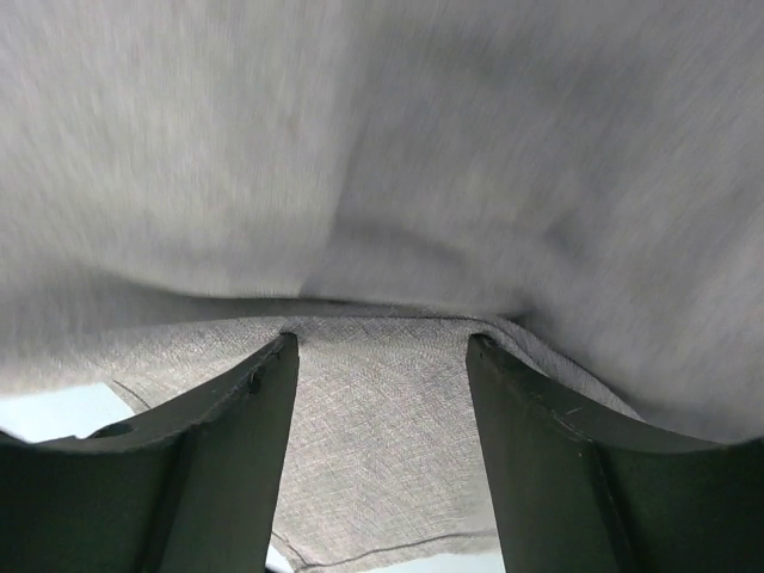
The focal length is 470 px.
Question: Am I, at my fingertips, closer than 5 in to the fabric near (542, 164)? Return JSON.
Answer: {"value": true}

